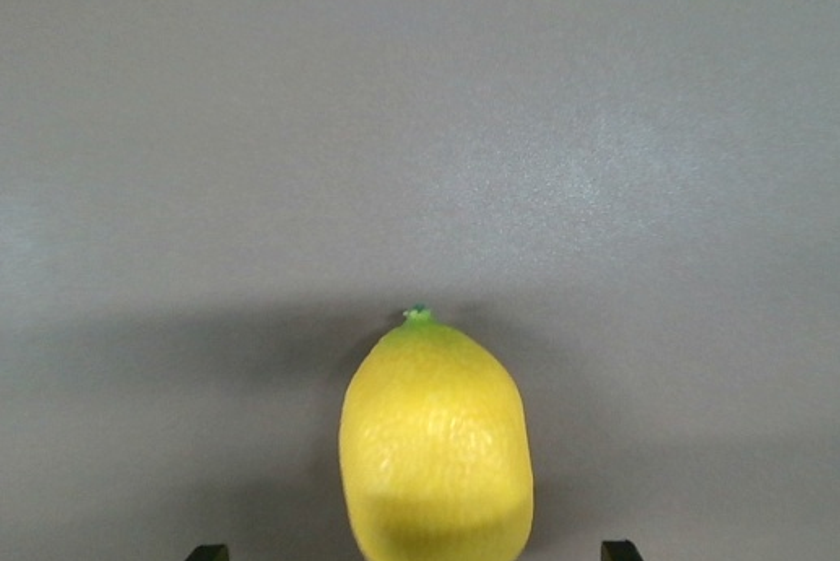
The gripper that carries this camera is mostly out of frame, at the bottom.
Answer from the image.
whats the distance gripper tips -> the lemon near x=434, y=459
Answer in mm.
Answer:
24 millimetres.
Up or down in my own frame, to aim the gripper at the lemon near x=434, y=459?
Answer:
Up.
